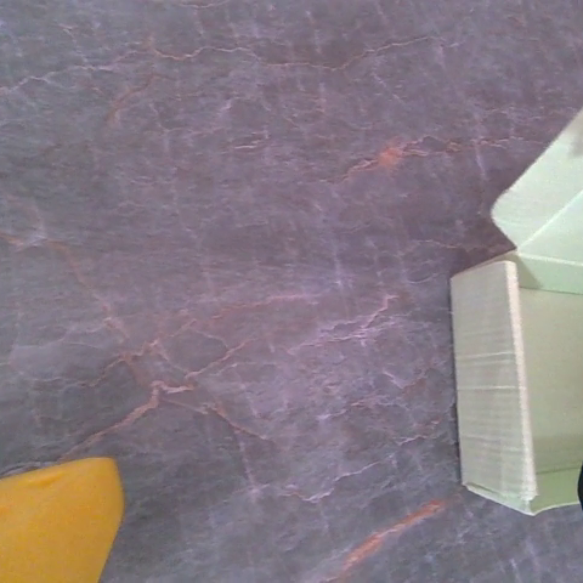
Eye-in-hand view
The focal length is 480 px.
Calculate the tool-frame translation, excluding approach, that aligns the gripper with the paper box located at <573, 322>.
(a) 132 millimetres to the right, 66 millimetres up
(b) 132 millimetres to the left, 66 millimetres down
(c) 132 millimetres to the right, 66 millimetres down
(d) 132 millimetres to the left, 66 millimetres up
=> c
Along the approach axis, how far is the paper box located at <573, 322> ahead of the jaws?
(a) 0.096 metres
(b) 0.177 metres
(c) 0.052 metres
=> b
